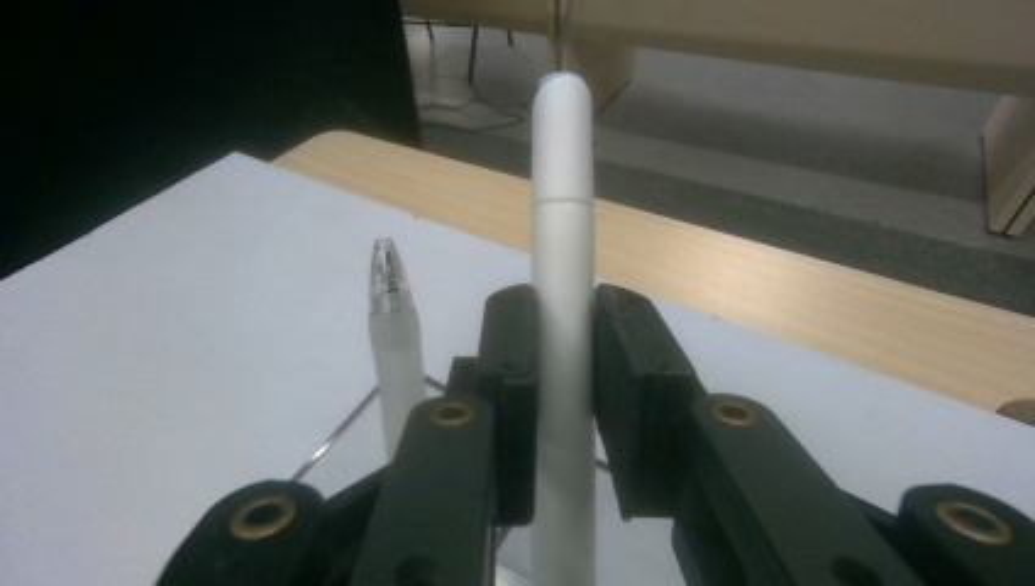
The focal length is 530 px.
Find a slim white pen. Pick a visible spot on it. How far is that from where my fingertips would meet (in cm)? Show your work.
Where the fingertips would meet: pixel (558, 324), depth ~ 11.2 cm
Slim white pen: pixel (394, 311), depth ~ 11.5 cm
Ahead = object depth - fingertip depth = 11.5 - 11.2 = 0.3 cm
Right of the fingertips ~ -3.5 cm
Down from the fingertips ~ -0.3 cm
Distance = sqrt(ahead**2 + right**2 + down**2) = sqrt(0.3**2 + (-3.5)**2 + (-0.3)**2) = 3.5 cm
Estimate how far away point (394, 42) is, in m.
1.20
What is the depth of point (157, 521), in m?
0.21
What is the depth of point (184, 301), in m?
0.31
